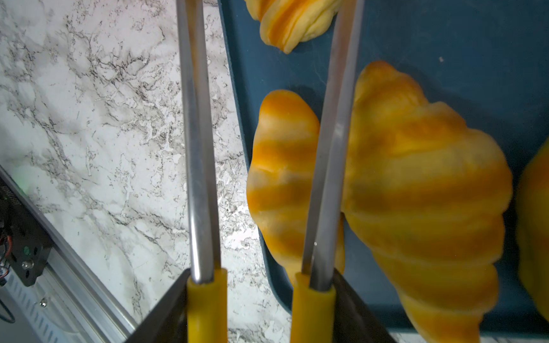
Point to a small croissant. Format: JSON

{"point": [280, 174]}

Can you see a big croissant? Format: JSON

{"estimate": true}

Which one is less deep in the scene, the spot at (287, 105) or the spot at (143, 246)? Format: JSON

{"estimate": "spot at (287, 105)"}

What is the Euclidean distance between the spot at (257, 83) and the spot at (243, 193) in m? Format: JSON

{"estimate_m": 0.087}

